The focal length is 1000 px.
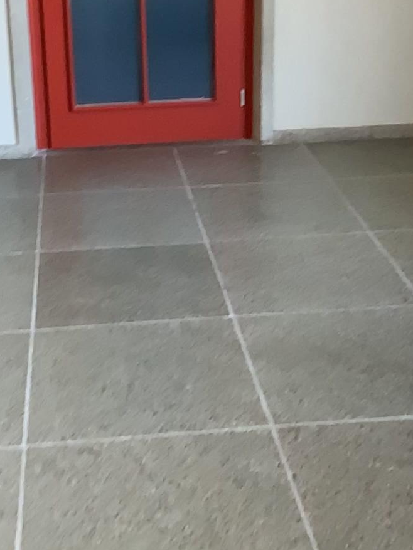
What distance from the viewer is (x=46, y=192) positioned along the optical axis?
465cm

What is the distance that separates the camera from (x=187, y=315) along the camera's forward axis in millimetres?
3514

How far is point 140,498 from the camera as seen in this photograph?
260cm

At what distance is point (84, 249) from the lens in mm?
4044

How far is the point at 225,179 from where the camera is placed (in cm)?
480

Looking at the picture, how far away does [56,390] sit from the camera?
3062 mm

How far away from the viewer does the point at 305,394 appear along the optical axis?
3.04m
